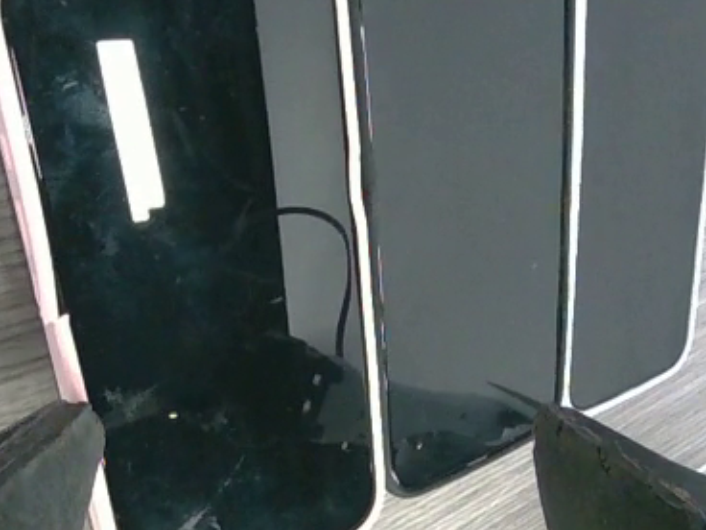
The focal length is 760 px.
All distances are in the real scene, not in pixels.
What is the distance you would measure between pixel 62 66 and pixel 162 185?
0.093 ft

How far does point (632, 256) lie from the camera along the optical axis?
0.252 m

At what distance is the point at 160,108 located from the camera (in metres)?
0.148

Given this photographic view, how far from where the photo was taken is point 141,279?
0.151 m

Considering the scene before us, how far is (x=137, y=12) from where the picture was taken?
14.2cm

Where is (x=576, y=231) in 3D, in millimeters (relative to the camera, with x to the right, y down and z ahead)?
(68, -10, 232)

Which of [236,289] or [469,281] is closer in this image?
[236,289]

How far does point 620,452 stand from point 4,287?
116 mm

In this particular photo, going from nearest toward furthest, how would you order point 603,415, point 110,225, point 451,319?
point 110,225
point 451,319
point 603,415

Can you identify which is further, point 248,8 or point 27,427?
point 248,8

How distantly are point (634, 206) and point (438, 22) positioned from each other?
0.101m

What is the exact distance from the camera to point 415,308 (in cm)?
19.8

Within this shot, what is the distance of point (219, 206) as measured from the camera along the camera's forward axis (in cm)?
15.9

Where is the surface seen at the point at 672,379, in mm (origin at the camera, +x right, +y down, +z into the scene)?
(130, 47, 307)

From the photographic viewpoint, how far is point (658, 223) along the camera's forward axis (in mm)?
257

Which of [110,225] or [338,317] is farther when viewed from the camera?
[338,317]

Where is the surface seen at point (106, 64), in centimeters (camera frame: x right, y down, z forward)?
(-4.5, -3.7, 14.0)

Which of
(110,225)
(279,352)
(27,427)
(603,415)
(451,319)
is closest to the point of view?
(27,427)

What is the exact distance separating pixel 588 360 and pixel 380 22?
5.26 inches

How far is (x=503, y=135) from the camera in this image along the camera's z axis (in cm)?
20.5

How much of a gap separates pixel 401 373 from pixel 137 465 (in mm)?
74

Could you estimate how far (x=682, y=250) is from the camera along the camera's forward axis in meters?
0.269
